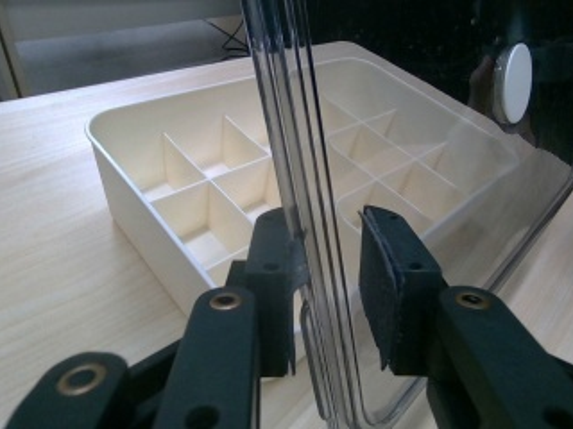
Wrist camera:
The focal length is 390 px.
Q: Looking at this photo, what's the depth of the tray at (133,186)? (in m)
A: 0.22
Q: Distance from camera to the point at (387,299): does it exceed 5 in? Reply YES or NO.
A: NO
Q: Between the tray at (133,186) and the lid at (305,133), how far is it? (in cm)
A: 16
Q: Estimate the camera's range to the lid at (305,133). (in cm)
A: 8
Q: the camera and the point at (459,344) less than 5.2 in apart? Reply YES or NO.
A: YES
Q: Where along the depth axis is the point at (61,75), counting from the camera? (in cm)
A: 161
